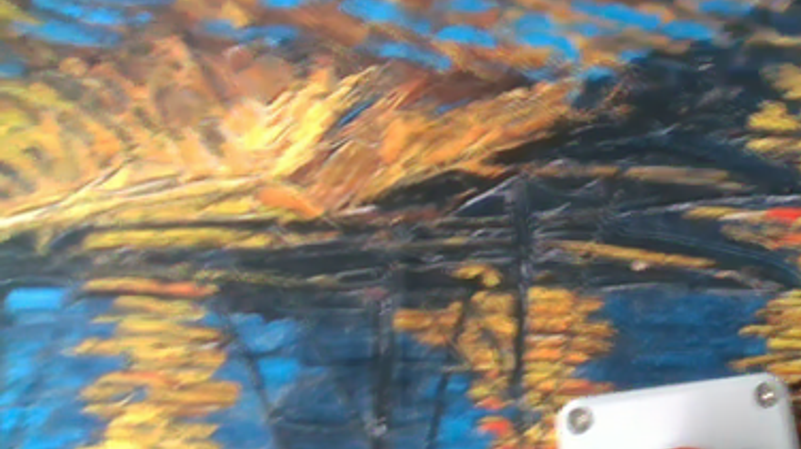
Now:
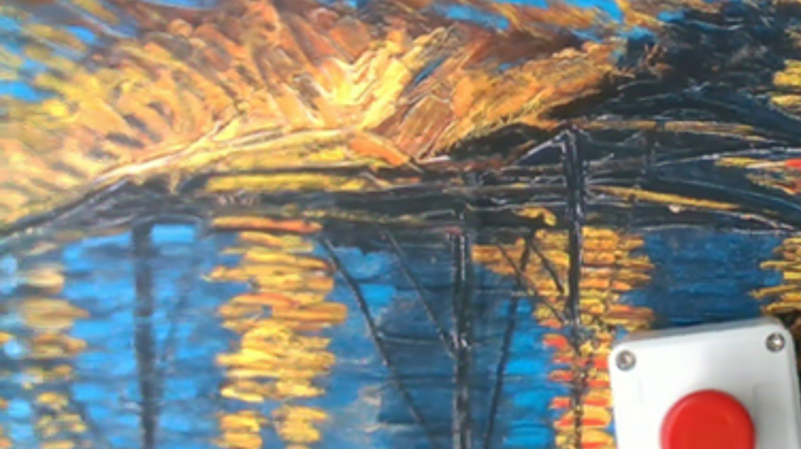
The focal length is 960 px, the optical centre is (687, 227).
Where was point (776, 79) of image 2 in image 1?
[753, 122]
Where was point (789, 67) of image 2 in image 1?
[767, 108]
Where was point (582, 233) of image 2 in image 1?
[528, 295]
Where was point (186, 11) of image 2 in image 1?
[83, 49]
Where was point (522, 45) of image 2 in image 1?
[465, 86]
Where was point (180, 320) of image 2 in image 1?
[31, 404]
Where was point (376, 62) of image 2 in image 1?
[295, 104]
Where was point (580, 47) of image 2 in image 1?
[531, 88]
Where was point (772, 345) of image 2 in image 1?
[762, 399]
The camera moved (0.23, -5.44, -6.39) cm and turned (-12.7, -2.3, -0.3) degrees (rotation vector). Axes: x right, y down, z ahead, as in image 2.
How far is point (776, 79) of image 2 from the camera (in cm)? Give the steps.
In image 1: (753, 122)
Lens distortion: small
Without the rotation = (753, 122) rotated by (12.7, 2.3, 0.3) degrees = (798, -103)
Parallax in y = -103 - 79 = -182 px
Pixels from centre = -103 - 227 = -330 px
Depth = (focal length · move down - pixels from centre · move ahead) / parallax = (960 · (-5.44) - (-330) · (-6.39)) / (-182) = (-5222.4 - 2108.7) / (-182) = -7331.1 / (-182) = 40.3 cm
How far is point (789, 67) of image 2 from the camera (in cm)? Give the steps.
In image 1: (767, 108)
Lens distortion: small
Without the rotation = (767, 108) rotated by (12.7, 2.3, 0.3) degrees = (813, -118)
Parallax in y = -118 - 67 = -185 px
Pixels from centre = -118 - 227 = -345 px
Depth = (focal length · move down - pixels from centre · move ahead) / parallax = (960 · (-5.44) - (-345) · (-6.39)) / (-185) = (-5222.4 - 2204.55) / (-185) = -7426.95 / (-185) = 40.1 cm
